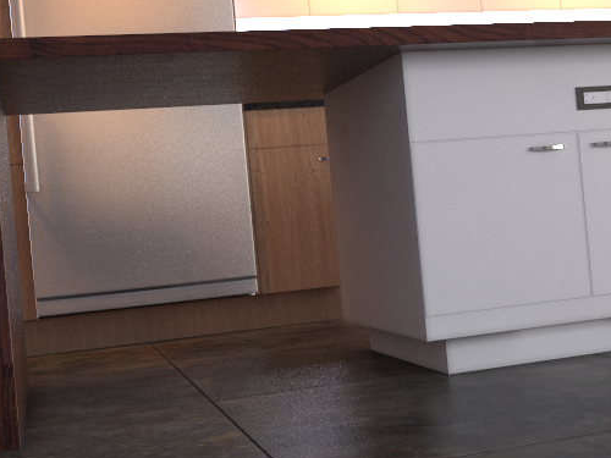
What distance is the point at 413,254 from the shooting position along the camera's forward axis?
9.91 feet

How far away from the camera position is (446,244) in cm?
299

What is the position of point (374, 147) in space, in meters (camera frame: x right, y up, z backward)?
(0.21, 0.25, -3.30)

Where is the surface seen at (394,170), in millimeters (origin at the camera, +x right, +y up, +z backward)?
(257, 170, -3128)

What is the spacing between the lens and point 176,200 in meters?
4.87

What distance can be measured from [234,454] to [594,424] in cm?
74

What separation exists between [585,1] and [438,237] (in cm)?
352

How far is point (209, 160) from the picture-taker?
4.92 meters

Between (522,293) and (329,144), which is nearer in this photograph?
(522,293)

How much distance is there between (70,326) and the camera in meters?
4.88

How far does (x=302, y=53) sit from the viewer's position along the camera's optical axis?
2.86m

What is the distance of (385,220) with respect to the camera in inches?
128

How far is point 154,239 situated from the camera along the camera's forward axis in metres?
4.85

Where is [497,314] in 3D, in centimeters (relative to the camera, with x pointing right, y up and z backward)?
(54, -24, -302)

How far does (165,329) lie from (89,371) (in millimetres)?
962

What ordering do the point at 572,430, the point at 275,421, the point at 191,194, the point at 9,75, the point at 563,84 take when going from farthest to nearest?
the point at 191,194, the point at 563,84, the point at 9,75, the point at 275,421, the point at 572,430

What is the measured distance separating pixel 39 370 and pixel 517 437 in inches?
100

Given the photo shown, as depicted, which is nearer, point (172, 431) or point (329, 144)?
point (172, 431)

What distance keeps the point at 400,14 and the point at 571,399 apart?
3653mm

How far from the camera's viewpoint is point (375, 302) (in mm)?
3432

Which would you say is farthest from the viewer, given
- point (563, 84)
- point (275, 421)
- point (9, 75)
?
point (563, 84)

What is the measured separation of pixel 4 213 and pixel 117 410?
619 millimetres
